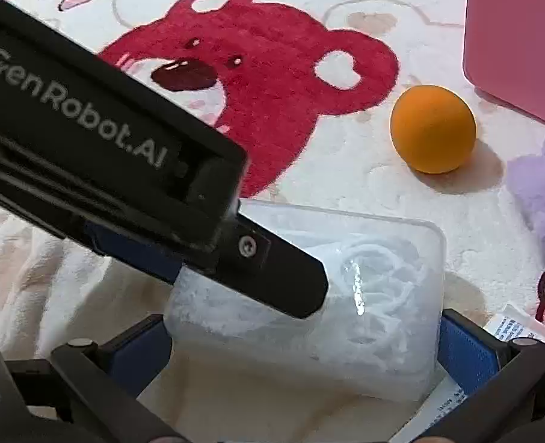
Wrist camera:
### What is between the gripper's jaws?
A translucent plastic box

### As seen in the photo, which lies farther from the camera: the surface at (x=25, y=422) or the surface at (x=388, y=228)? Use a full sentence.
Between the surface at (x=388, y=228) and the surface at (x=25, y=422), the one that lies farther from the camera is the surface at (x=388, y=228).

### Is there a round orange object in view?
Yes, a round orange object is near the upper right.

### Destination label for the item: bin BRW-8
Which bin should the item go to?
Bin BRW-8

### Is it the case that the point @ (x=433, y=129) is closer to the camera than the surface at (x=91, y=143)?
No.

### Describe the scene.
A black gripper with blue pads is positioned around a translucent plastic box with white, stringy-looking contents. The box rests on a pale cloth printed with a red bear. An orange ball, part of a pink object, something lavender and a printed packet or strip are nearby.

